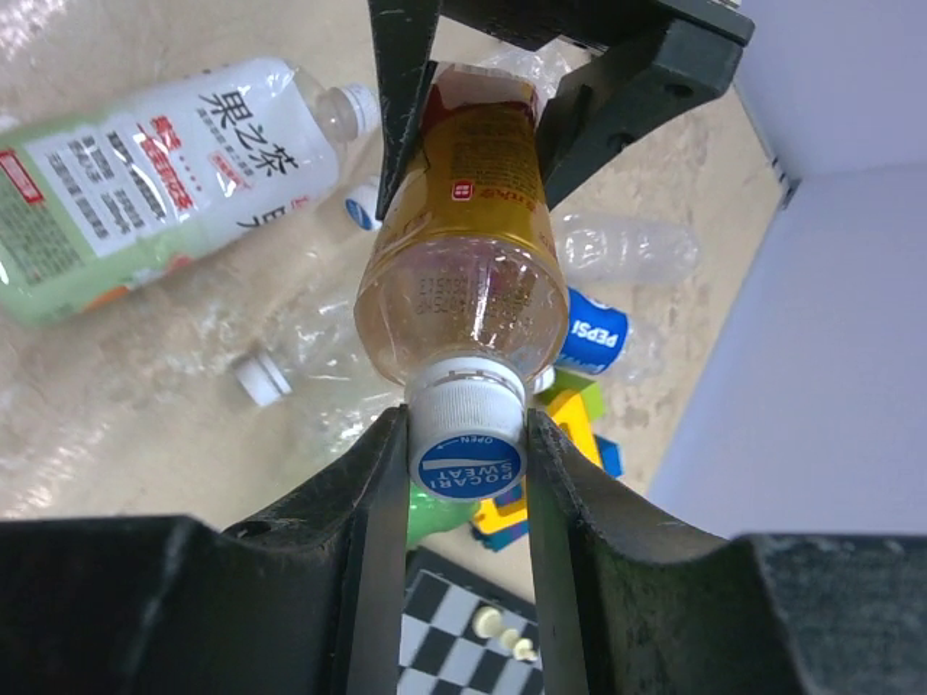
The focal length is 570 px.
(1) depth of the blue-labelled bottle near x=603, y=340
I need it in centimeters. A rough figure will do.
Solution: Around 49 cm.
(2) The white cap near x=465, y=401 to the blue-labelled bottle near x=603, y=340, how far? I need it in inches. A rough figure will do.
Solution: Somewhere around 15 in.
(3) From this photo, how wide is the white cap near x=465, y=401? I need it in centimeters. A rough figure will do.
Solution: It's about 3 cm across.
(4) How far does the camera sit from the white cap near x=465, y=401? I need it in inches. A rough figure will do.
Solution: 5 in or so.
